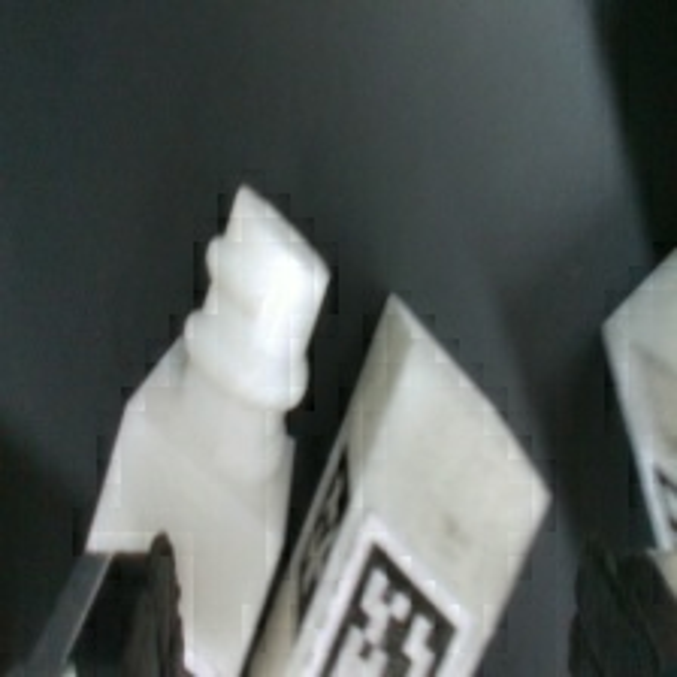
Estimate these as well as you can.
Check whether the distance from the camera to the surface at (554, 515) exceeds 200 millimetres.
No.
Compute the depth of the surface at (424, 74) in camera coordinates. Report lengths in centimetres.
Approximately 10.5 centimetres.
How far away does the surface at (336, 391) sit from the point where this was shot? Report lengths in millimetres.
Approximately 114 millimetres.
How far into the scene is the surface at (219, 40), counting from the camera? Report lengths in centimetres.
Approximately 10.3 centimetres.
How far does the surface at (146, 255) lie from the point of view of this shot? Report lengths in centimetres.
Approximately 10.8 centimetres.
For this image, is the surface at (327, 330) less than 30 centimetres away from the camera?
Yes.
